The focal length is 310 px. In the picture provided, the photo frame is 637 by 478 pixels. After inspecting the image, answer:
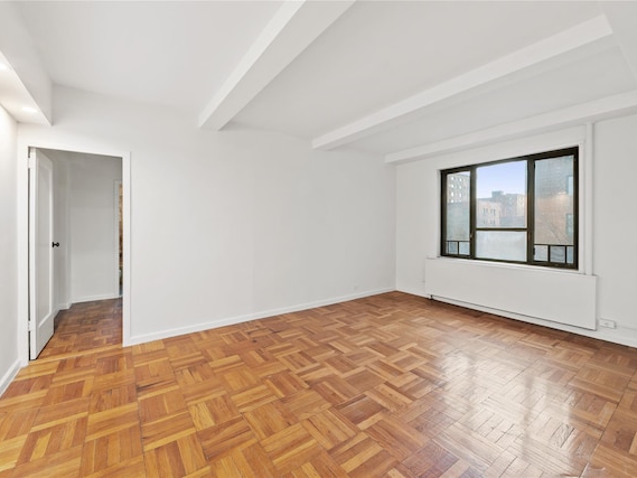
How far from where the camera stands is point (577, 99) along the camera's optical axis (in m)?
3.24

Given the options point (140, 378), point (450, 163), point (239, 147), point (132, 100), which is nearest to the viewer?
point (140, 378)

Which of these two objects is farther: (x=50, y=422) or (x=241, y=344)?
(x=241, y=344)

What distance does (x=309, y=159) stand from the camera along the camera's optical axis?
4685mm

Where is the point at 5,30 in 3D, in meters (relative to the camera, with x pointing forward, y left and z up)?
(1.70, 1.78, 1.18)

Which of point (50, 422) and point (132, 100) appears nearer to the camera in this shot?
point (50, 422)

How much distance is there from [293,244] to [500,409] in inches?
119

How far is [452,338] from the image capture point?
3.57 meters

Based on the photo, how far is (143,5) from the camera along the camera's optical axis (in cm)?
190

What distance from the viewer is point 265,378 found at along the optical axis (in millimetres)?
2635

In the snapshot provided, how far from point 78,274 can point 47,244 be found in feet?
6.66

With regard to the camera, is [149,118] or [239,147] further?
[239,147]

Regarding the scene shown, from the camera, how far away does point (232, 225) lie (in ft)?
12.9

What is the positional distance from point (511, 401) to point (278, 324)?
100 inches

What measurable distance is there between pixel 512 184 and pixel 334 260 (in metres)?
2.81

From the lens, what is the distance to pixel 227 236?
12.8 feet

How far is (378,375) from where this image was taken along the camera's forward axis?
2710 millimetres

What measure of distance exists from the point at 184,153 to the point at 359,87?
208cm

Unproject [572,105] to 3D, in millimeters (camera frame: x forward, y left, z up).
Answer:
(3411, -2709, 1425)

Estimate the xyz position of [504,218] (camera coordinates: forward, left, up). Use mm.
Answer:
(4642, -2712, 296)

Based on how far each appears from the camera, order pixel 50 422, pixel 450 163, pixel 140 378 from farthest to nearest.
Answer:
pixel 450 163, pixel 140 378, pixel 50 422

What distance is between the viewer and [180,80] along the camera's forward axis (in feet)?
9.18

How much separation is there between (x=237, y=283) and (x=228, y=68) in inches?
97.3
